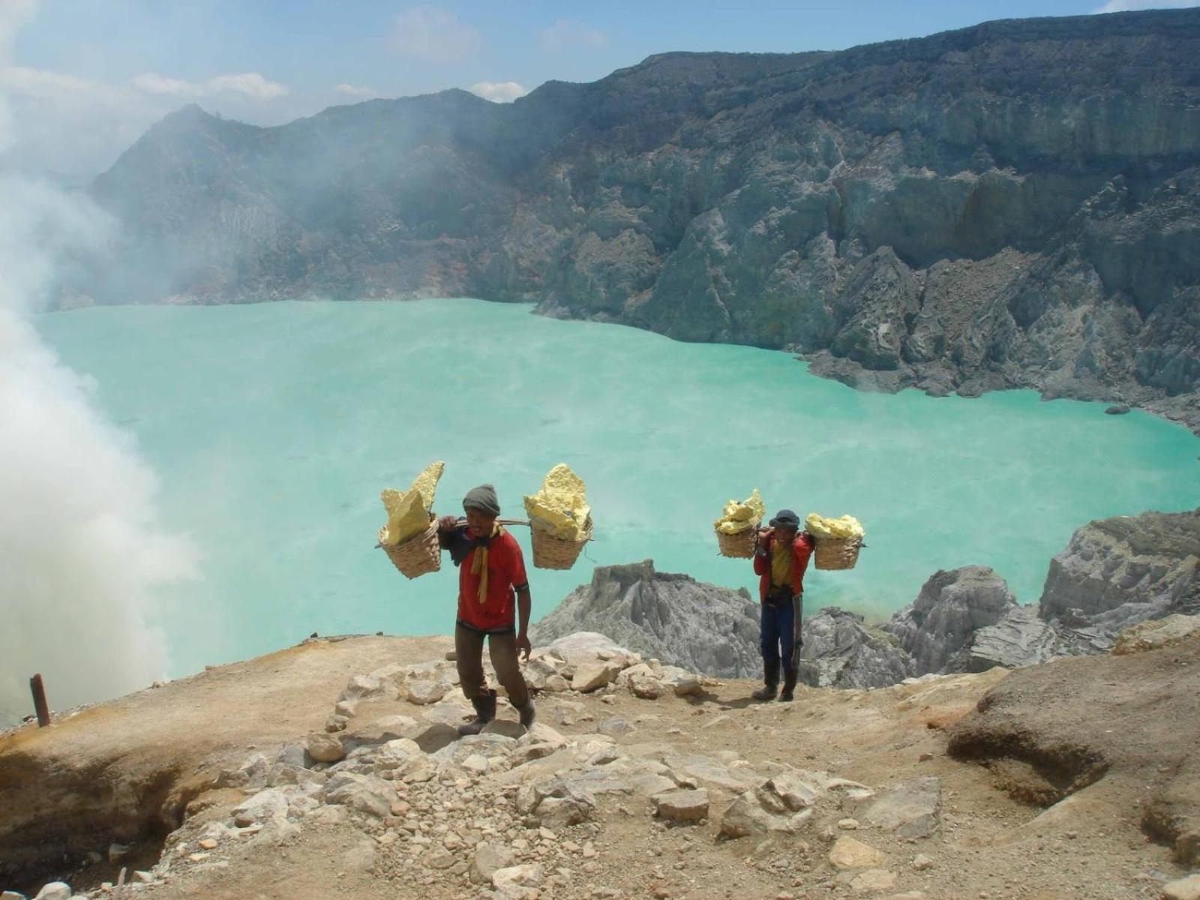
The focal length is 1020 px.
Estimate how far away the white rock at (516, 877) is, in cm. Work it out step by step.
Edges: (491, 877), (542, 875)
Real span: about 18.1 cm
Apparent span = sqrt((542 - 491)^2 + (877 - 875)^2) = 51 px
Distance = focal length * real span / apparent span = 1020 * 18.1 / 51 = 362.0 cm
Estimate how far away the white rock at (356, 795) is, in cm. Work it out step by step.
Edges: (326, 782), (395, 802)
Real span: about 29.9 cm
Apparent span = sqrt((395 - 326)^2 + (802 - 782)^2) = 72 px
Distance = focal length * real span / apparent span = 1020 * 29.9 / 72 = 423.6 cm
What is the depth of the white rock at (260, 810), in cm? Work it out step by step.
Edges: (231, 814), (288, 801)
Real span: about 24.4 cm
Apparent span = sqrt((288 - 231)^2 + (814 - 801)^2) = 58 px
Distance = focal length * real span / apparent span = 1020 * 24.4 / 58 = 429.1 cm
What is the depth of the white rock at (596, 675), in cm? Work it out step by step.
Edges: (573, 675), (622, 669)
Real span: about 29.9 cm
Apparent span = sqrt((622 - 573)^2 + (675 - 669)^2) = 49 px
Distance = focal length * real span / apparent span = 1020 * 29.9 / 49 = 622.4 cm
